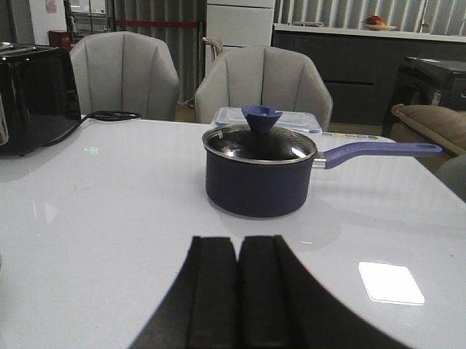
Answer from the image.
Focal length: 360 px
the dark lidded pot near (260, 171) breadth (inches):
6.0
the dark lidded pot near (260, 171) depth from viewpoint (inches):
18.6
